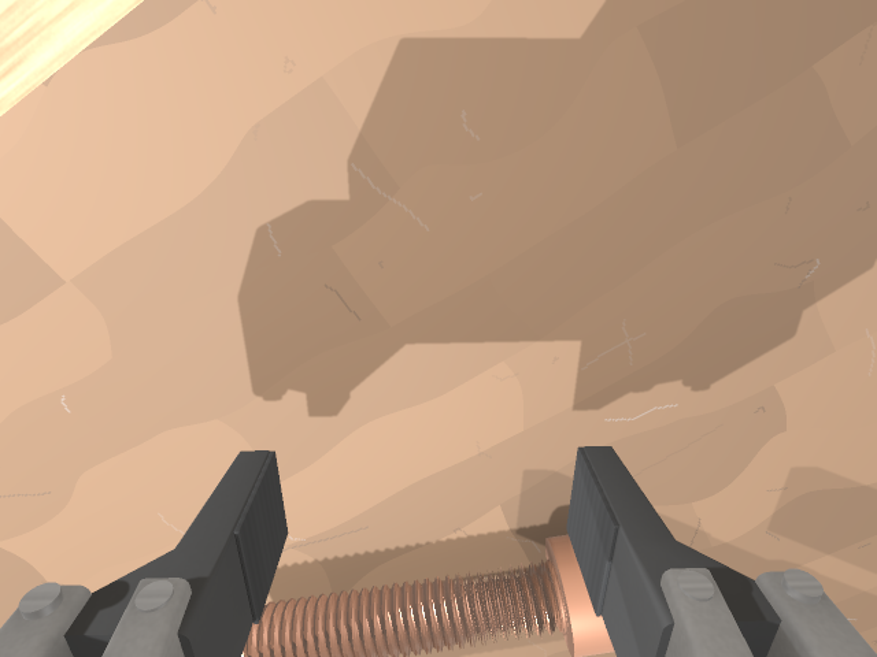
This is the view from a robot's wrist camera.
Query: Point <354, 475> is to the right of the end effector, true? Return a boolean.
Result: False
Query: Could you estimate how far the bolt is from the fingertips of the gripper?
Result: 5.7cm.
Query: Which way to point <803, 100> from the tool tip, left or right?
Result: Right.
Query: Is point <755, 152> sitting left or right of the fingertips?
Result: Right.
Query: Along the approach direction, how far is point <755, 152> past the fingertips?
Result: 3.6cm.
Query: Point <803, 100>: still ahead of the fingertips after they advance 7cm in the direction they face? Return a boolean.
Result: False
